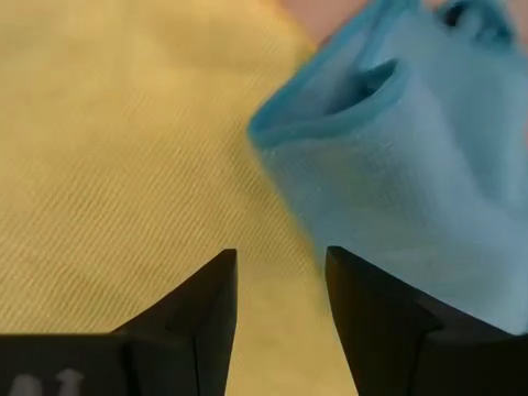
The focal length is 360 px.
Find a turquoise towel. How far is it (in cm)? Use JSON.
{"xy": [416, 185], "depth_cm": 12.5}
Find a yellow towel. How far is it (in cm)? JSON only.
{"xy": [79, 180], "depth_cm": 11.8}
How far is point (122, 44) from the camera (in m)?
0.118
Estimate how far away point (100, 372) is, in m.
0.036
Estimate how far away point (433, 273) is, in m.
0.140
